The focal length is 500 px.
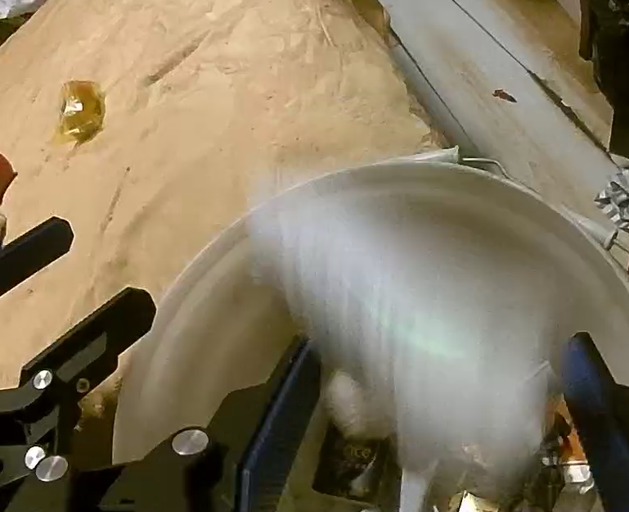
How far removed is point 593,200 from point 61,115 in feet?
2.797

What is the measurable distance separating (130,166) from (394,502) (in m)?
0.346

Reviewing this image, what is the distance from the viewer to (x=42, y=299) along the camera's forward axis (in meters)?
0.418

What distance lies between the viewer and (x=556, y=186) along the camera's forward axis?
0.853 m

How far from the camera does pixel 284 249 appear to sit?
275 millimetres

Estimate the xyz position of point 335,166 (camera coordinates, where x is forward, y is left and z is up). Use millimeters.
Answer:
(312, -13, 56)

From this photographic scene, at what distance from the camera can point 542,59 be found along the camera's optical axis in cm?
100.7

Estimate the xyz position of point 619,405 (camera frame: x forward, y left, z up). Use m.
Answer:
(0.084, -0.059, -0.032)

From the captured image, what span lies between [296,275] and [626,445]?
220 millimetres

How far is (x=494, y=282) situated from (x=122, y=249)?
0.910 feet

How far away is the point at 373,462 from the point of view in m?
0.328

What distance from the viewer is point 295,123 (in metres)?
0.344

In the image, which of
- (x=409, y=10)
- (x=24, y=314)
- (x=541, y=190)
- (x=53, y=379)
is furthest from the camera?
(x=409, y=10)

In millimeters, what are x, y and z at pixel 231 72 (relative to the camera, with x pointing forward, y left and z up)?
(418, 79, 157)

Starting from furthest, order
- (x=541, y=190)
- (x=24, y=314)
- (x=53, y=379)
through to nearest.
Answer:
1. (x=541, y=190)
2. (x=24, y=314)
3. (x=53, y=379)

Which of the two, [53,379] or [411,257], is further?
[411,257]

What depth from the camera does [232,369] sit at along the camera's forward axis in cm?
29.6

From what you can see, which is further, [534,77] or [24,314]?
[534,77]

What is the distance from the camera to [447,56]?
1.154 meters

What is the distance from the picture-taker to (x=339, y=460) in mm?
342

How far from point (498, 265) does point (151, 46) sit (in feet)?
1.700

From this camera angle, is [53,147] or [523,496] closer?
[523,496]

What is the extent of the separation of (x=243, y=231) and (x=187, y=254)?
3.45 inches
